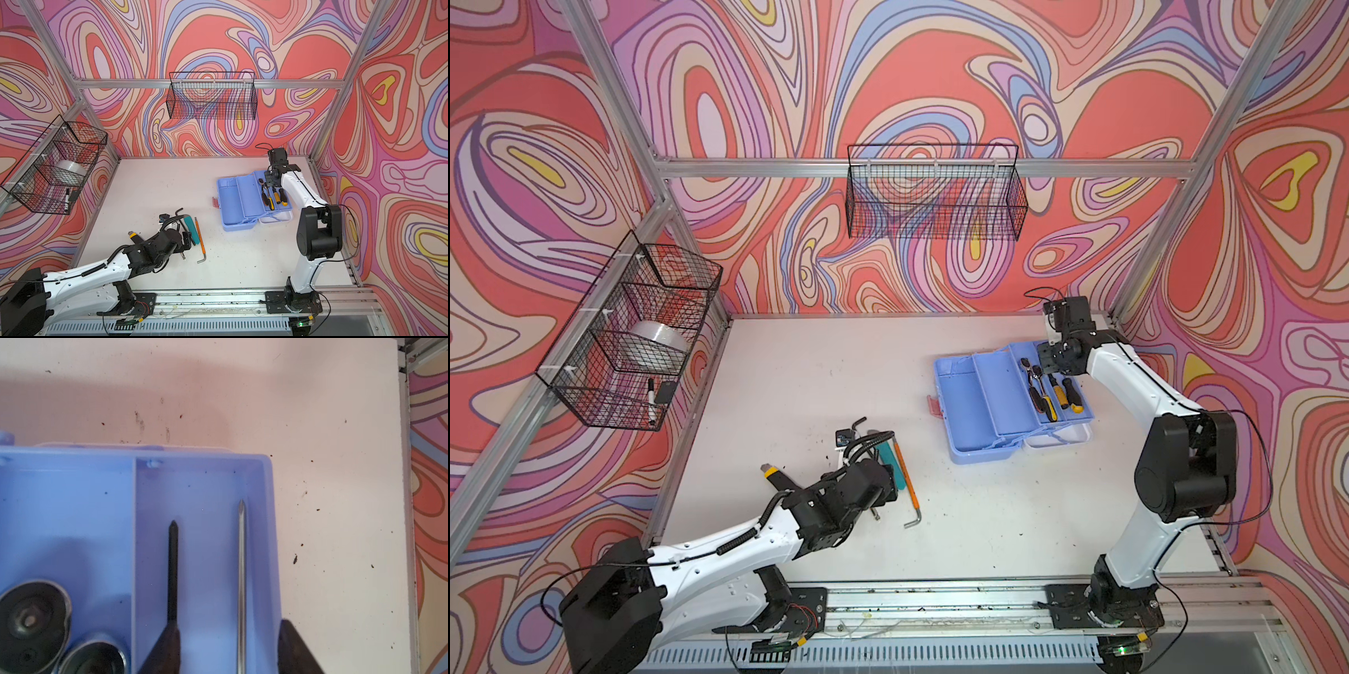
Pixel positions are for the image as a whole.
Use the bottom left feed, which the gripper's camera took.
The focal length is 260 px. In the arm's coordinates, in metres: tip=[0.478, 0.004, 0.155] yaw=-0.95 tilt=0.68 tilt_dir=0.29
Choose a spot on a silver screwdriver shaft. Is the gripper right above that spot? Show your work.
Silver screwdriver shaft: at (242, 576)
Where the gripper would land: (202, 610)
Offset right in the image ≈ 0.020 m
Offset up in the image ≈ 0.014 m
Image right, in the arm's axes = (cos(yaw), sin(yaw)) = (cos(-0.95), sin(-0.95)) = (0.582, -0.813)
Image up, in the arm's axes = (-sin(yaw), cos(yaw)) = (0.813, 0.582)
Move = offset right × image right + offset up × image up = 0.020 × (0.582, -0.813) + 0.014 × (0.813, 0.582) = (0.023, -0.008) m
Target = tip + move = (0.478, 0.004) + (0.023, -0.008) = (0.501, -0.004) m
Distance to move = √(0.023² + (-0.008)²) = 0.024 m
Lined up (within 0.02 m)? 0.024 ≥ 0.02, so no
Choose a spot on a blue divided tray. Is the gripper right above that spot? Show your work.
Blue divided tray: at (46, 503)
Where the gripper would land: (202, 610)
Offset right in the image ≈ -0.069 m
Offset up in the image ≈ 0.046 m
Image right, in the arm's axes = (cos(yaw), sin(yaw)) = (cos(-0.95), sin(-0.95)) = (0.582, -0.813)
Image up, in the arm's axes = (-sin(yaw), cos(yaw)) = (0.813, 0.582)
Move = offset right × image right + offset up × image up = -0.069 × (0.582, -0.813) + 0.046 × (0.813, 0.582) = (-0.003, 0.083) m
Target = tip + move = (0.478, 0.004) + (-0.003, 0.083) = (0.475, 0.087) m
Distance to move = √((-0.003)² + 0.083²) = 0.083 m
Lined up (within 0.02 m)? 0.083 ≥ 0.02, so no
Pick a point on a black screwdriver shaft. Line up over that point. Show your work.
Black screwdriver shaft: at (173, 569)
Where the gripper would land: (202, 610)
Offset right in the image ≈ -0.015 m
Offset up in the image ≈ 0.019 m
Image right, in the arm's axes = (cos(yaw), sin(yaw)) = (cos(-0.95), sin(-0.95)) = (0.582, -0.813)
Image up, in the arm's axes = (-sin(yaw), cos(yaw)) = (0.813, 0.582)
Move = offset right × image right + offset up × image up = -0.015 × (0.582, -0.813) + 0.019 × (0.813, 0.582) = (0.007, 0.023) m
Target = tip + move = (0.478, 0.004) + (0.007, 0.023) = (0.485, 0.027) m
Distance to move = √(0.007² + 0.023²) = 0.024 m
Lined up before the move (within 0.02 m)? 0.024 ≥ 0.02, so no
